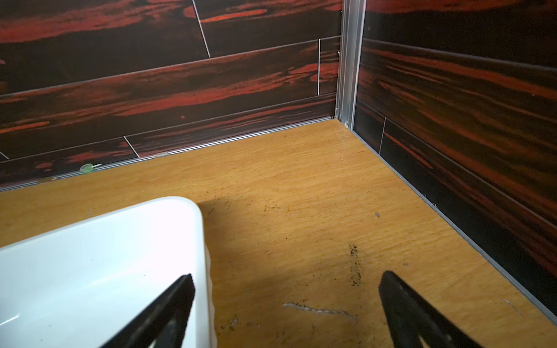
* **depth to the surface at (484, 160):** 21.5 centimeters
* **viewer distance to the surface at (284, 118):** 46.9 centimeters
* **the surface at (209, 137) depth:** 46.4 centimeters
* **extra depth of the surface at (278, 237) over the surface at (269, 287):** 4.3 centimeters
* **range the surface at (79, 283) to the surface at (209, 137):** 32.1 centimeters
